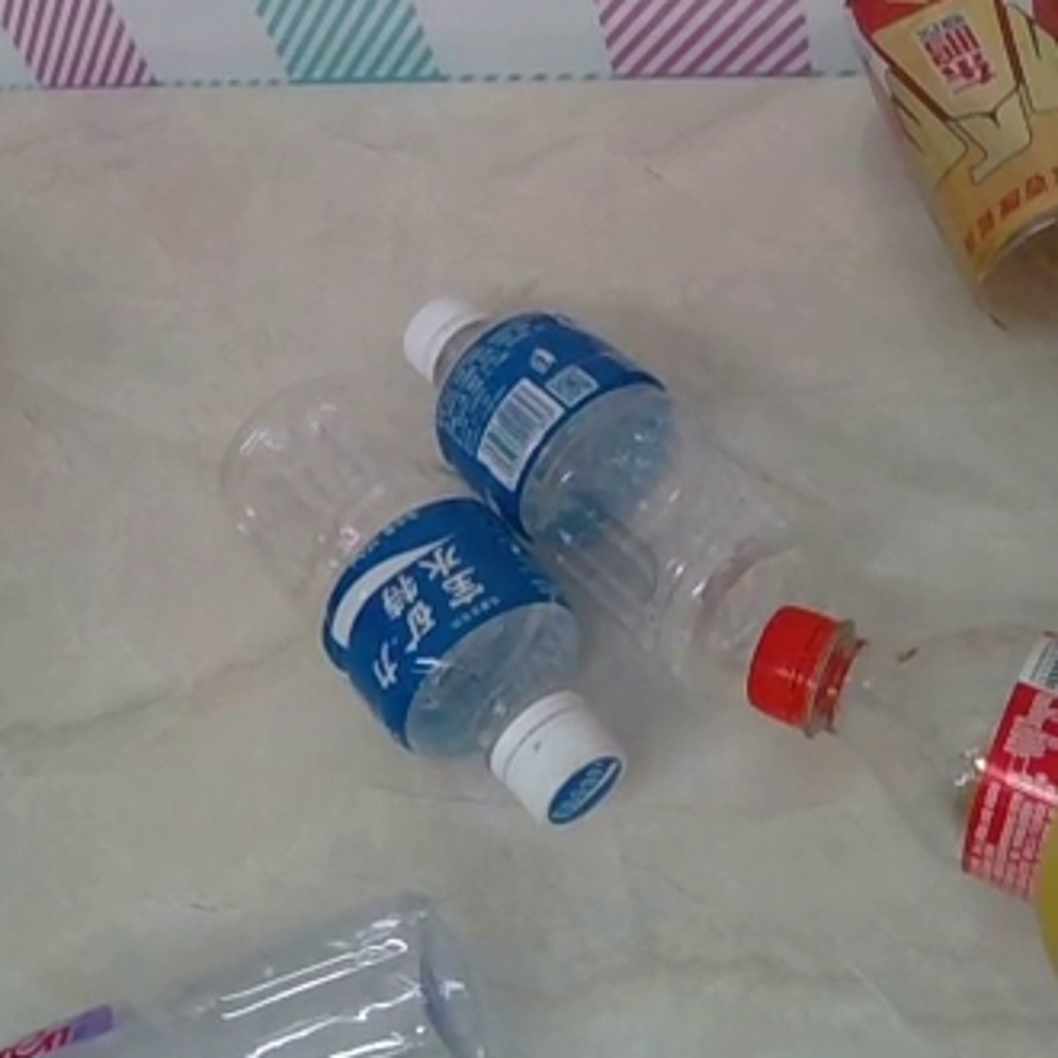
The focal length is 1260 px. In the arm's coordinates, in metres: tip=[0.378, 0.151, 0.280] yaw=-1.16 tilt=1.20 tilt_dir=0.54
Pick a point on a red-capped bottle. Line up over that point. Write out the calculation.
Red-capped bottle: at (1011, 732)
Going straight down, the gripper lands: below the image
Gap right in the image ≈ 0.076 m
Gap up in the image ≈ 0.089 m
Image right, in the arm's axes = (cos(yaw), sin(yaw)) = (cos(-1.16), sin(-1.16)) = (0.399, -0.917)
Image up, in the arm's axes = (-sin(yaw), cos(yaw)) = (0.917, 0.399)
Move = gap right × image right + gap up × image up = 0.076 × (0.399, -0.917) + 0.089 × (0.917, 0.399) = (0.112, -0.034) m
Target = tip + move = (0.378, 0.151) + (0.112, -0.034) = (0.490, 0.117) m
Distance to move = √(0.112² + (-0.034)²) = 0.117 m
Lined up to begin with (within 0.02 m)? 0.117 ≥ 0.02, so no
